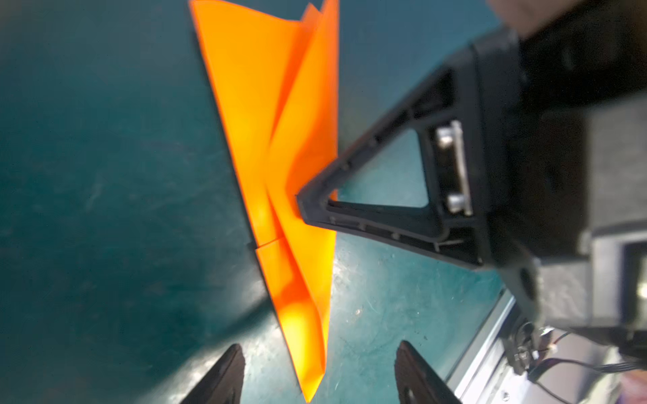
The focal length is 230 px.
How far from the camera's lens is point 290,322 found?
13.0 centimetres

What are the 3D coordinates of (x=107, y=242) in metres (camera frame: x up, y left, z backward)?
(-0.010, 0.086, -0.092)

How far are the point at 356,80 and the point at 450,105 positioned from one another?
3.85 inches

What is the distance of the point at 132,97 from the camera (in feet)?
0.309

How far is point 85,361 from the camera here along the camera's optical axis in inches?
3.53

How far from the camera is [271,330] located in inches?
4.98

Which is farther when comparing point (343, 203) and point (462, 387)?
point (462, 387)

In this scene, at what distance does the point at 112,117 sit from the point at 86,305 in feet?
0.233

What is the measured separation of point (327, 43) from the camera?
13.2cm

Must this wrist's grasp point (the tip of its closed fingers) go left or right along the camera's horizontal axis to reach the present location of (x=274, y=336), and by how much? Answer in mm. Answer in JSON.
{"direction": "left", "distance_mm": 25}

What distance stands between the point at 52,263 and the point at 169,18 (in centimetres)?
10.5

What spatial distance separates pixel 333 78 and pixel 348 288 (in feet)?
0.408

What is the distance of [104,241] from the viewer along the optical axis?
3.60 inches

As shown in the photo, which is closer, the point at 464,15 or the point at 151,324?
the point at 151,324

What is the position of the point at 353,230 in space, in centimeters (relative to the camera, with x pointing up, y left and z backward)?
(-0.7, -1.6, -10.5)

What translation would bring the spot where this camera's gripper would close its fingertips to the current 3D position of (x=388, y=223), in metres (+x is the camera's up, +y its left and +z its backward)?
(0.047, -0.030, -0.002)

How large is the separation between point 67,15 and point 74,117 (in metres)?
0.035

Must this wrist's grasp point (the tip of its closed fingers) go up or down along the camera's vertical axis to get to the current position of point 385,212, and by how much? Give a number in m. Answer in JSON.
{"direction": "up", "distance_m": 0.052}

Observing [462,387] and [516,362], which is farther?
[516,362]

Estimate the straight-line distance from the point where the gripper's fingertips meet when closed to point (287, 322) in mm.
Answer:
39

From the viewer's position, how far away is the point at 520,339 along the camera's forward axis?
0.842 ft

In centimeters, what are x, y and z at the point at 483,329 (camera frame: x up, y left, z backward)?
(-11.3, -17.4, -24.0)

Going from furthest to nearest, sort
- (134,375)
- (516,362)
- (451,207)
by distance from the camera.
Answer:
1. (516,362)
2. (134,375)
3. (451,207)

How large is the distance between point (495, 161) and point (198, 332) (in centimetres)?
13.6

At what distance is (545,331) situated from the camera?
0.311 m

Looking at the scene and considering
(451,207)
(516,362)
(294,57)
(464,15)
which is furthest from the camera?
(516,362)

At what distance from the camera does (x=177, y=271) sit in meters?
0.104
